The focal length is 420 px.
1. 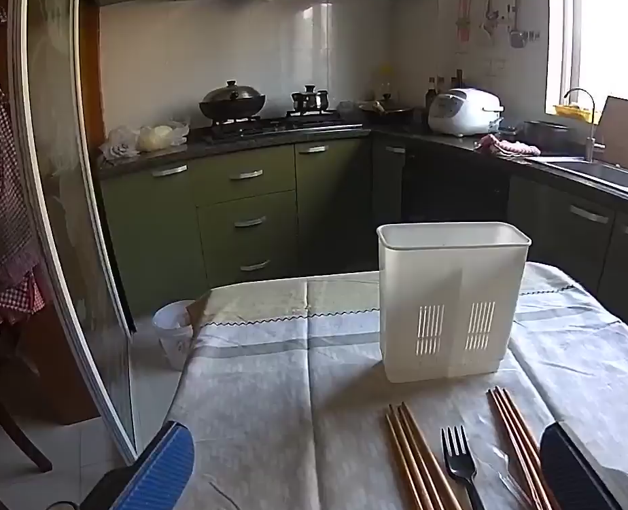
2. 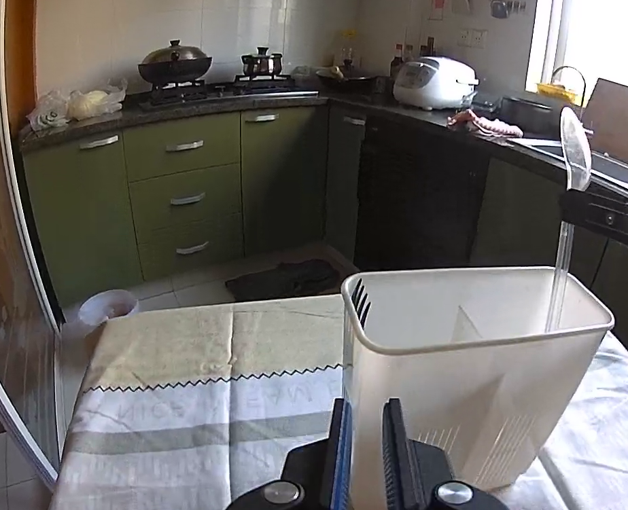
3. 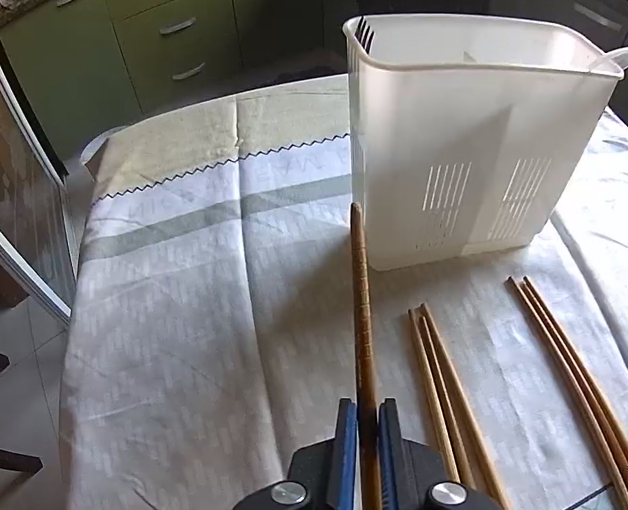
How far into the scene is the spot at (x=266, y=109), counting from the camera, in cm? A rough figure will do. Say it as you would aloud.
forty-two centimetres
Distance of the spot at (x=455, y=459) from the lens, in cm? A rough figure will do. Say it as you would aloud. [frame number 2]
twenty-two centimetres
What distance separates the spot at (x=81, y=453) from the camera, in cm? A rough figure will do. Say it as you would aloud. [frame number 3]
twenty-two centimetres
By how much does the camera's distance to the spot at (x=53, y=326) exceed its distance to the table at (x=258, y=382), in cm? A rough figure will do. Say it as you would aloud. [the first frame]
seventy-three centimetres
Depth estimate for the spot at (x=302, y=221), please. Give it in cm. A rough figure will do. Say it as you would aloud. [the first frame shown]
two hundred three centimetres
